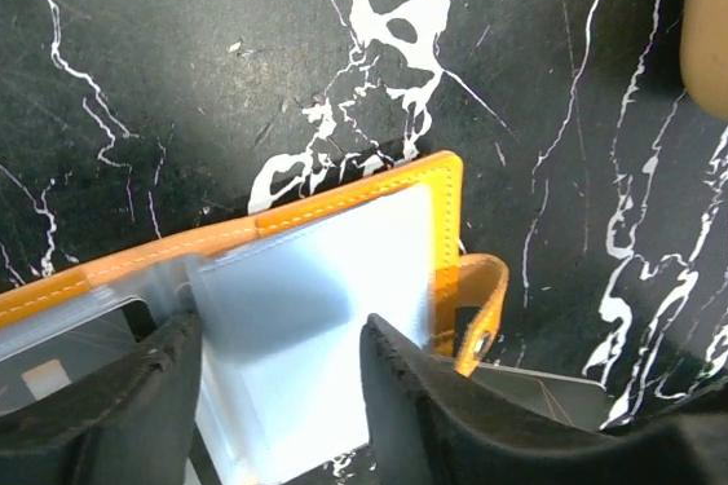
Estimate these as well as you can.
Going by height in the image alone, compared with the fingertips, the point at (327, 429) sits lower.
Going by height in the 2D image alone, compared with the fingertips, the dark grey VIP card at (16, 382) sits lower.
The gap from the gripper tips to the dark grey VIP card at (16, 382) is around 6.5 cm.
